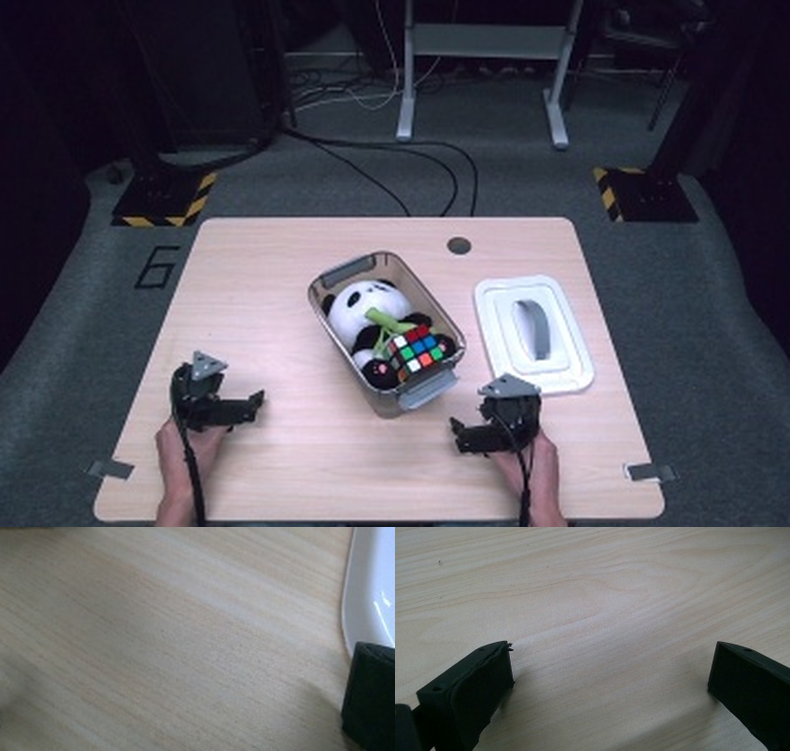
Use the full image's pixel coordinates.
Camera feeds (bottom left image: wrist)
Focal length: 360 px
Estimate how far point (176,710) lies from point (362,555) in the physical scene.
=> Approximately 7.8cm.
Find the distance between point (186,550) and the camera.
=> Close to 12.2cm.
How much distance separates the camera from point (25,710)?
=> It's roughly 9.2cm from the lens.
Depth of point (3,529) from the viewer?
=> Its depth is about 11.5cm.
